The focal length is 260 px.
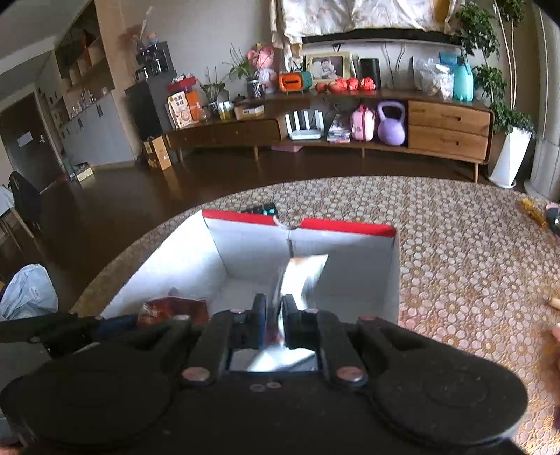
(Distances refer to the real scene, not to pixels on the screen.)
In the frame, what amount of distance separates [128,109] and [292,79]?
1.926 m

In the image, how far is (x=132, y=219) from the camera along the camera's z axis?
1675mm

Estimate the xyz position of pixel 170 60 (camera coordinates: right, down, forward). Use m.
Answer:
(-0.996, -1.690, 1.910)

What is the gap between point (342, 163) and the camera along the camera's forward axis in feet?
5.183

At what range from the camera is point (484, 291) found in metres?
0.240

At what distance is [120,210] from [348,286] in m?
2.097

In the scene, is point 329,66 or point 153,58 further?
point 153,58

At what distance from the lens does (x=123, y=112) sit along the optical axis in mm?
2237

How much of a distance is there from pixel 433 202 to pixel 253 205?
32.6 centimetres

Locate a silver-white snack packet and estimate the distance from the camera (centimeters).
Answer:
[301, 280], 14.1 centimeters

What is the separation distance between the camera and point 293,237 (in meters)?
0.254

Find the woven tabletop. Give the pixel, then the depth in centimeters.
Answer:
[455,252], 29.9 centimeters

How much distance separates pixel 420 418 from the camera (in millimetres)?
38

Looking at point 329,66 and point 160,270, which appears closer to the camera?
point 160,270

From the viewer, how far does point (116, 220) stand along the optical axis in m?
1.749

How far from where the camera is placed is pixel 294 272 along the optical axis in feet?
0.466

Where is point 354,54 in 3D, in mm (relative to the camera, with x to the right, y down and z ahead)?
(518, -1209, 1356)

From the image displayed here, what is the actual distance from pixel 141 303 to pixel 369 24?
1.696 m

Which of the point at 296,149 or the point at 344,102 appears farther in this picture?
the point at 296,149
